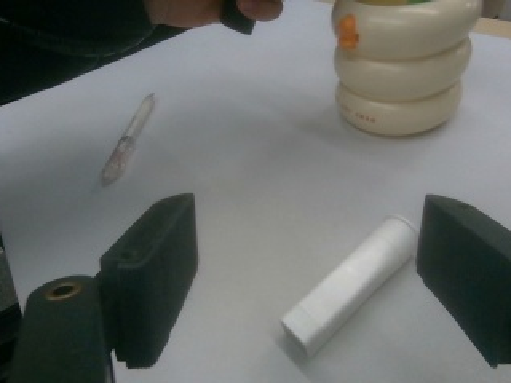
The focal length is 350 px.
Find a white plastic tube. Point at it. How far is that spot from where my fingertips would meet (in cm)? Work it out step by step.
Where the fingertips would meet: pixel (303, 218), depth ≈ 11.2 cm
White plastic tube: pixel (312, 321), depth ≈ 16.7 cm
Ahead = object depth − fingertip depth = 16.7 − 11.2 = 5.5 cm
Right of the fingertips ≈ 0.9 cm
Down from the fingertips ≈ 5.4 cm
Distance = √(ahead² + right² + down²) = √(5.5² + 0.9² + 5.4²) = 7.8 cm
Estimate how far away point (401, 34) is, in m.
0.219
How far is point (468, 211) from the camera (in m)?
0.085
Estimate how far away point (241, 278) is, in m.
0.212
